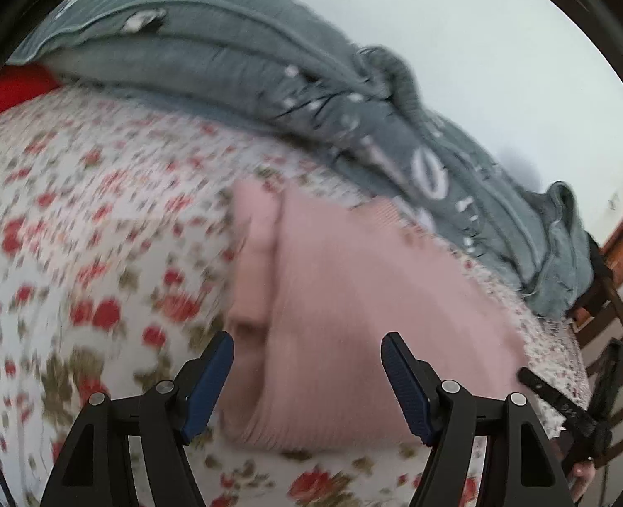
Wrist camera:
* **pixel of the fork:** No fork visible
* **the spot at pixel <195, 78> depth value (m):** 0.271
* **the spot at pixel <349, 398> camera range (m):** 0.111
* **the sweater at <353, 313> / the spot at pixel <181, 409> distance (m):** 0.110
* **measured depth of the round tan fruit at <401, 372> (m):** Not in this picture
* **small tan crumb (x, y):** No small tan crumb in this image
